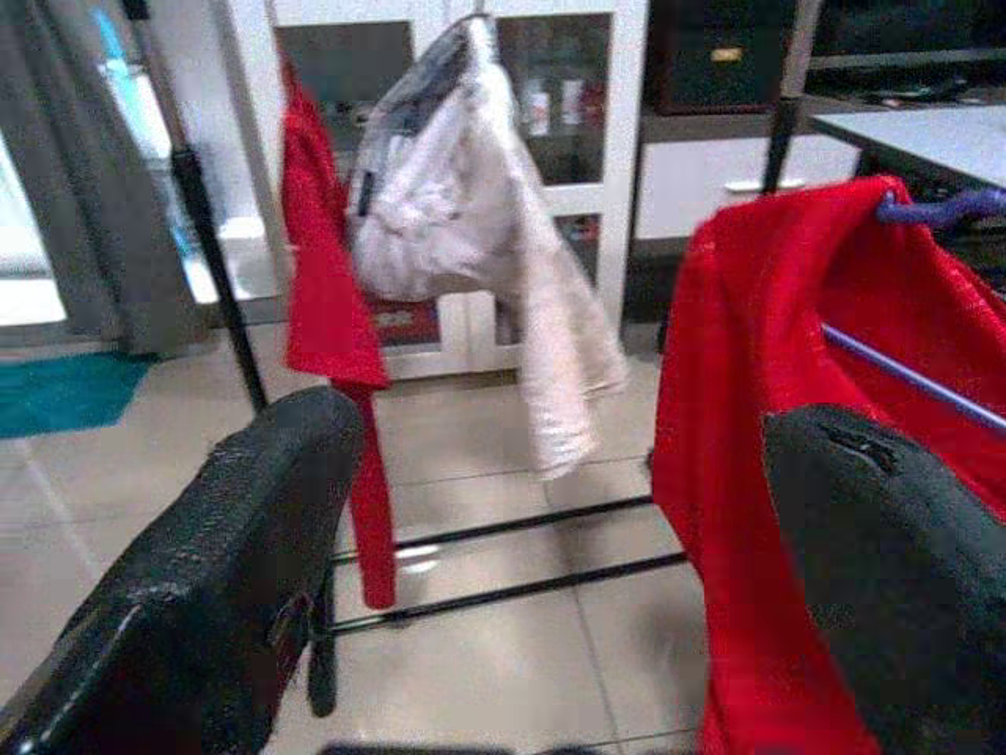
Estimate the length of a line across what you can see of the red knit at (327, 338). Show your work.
Physical size ≈ 8.0 cm
Endpoints: (287, 348), (373, 328)
Size in pixels = √((373 - 287)² + (348 - 328)²) = 88 px
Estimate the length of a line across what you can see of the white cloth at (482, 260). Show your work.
Physical size ≈ 20.0 cm
Endpoints: (388, 298), (557, 230)
Size in pixels = √((557 - 388)² + (298 - 230)²) = 182 px
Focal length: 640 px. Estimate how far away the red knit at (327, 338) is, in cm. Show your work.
Distance from the camera = focal length × physical size / size in pixels = 640 × 8.0 / 88 = 58.2 cm
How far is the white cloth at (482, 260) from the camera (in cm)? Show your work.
Distance from the camera = focal length × physical size / size in pixels = 640 × 20.0 / 182 = 70.3 cm
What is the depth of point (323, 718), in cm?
86.7
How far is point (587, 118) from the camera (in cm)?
121.4
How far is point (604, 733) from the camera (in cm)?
84.8
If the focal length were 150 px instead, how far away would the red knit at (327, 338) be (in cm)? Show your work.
Distance from the camera = focal length × physical size / size in pixels = 150 × 8.0 / 88 = 13.6 cm
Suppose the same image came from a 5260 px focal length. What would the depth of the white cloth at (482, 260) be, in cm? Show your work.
Distance from the camera = focal length × physical size / size in pixels = 5260 × 20.0 / 182 = 578.0 cm
